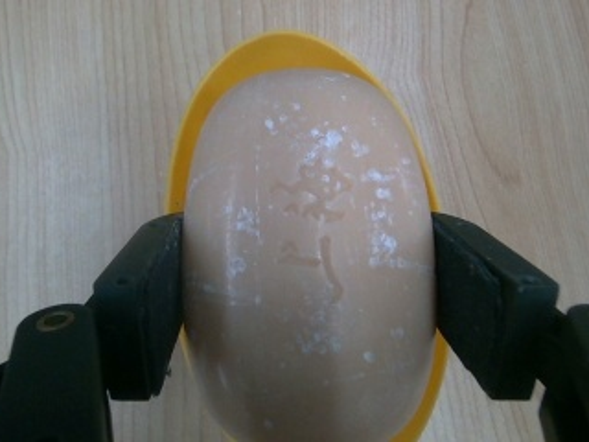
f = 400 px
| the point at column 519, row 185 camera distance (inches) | 6.8 |
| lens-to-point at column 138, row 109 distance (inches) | 6.7 |
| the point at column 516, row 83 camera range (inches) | 7.0 |
